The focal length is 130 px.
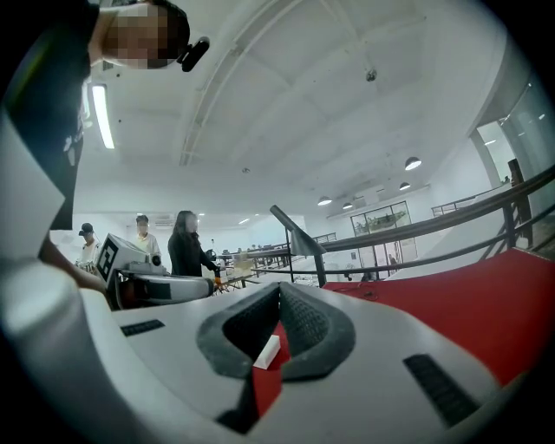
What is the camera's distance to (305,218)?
18.879 feet

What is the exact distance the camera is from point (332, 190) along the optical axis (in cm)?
546.5

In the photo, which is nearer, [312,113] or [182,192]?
[312,113]

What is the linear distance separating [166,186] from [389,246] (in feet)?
26.457

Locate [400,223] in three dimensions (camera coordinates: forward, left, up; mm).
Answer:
(4252, -5019, -230)

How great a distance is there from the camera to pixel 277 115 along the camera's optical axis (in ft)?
7.940

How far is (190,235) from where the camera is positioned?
1240 mm

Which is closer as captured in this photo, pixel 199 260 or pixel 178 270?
pixel 178 270

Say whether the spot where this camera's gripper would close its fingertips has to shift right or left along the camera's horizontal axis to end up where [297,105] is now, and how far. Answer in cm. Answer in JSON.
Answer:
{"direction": "right", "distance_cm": 39.1}

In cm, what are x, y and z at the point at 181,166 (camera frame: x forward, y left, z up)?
(295.9, 263.2, 140.8)

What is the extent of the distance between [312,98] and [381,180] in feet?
14.749

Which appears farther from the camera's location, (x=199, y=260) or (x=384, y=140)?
(x=384, y=140)

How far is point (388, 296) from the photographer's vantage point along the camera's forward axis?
1.406ft

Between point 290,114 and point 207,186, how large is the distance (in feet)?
9.599

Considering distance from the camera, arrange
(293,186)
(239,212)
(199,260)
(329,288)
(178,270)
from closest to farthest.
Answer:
(329,288)
(178,270)
(199,260)
(239,212)
(293,186)

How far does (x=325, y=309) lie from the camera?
0.205 ft

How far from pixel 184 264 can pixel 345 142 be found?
4495 millimetres

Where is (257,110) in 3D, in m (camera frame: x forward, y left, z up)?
(2.224, 0.435, 2.193)

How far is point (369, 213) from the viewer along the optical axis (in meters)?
5.187

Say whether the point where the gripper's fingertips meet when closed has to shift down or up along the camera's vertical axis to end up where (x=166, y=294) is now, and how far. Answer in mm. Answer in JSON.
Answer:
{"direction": "down", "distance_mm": 32}

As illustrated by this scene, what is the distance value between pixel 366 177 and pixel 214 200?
5829 mm

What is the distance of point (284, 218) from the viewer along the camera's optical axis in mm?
600

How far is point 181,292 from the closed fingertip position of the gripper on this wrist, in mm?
103

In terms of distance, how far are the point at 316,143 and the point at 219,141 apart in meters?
2.584

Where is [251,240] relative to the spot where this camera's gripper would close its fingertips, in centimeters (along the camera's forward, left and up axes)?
(467.2, 97.9, -80.0)

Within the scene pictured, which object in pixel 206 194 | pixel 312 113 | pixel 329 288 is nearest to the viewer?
pixel 329 288

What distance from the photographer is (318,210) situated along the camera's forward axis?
591.8cm
